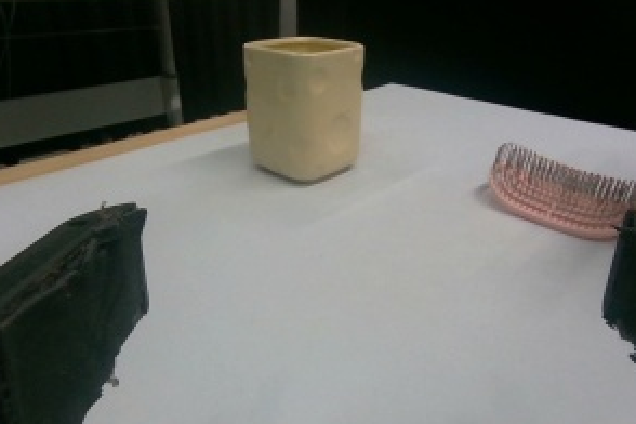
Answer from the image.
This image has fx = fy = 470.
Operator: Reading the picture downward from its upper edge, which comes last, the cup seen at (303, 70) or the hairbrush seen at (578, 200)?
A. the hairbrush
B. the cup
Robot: A. the hairbrush
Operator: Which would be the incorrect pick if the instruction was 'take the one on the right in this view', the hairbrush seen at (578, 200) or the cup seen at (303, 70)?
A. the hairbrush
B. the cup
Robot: B. the cup
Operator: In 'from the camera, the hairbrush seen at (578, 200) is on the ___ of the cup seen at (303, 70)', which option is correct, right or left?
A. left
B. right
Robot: B. right
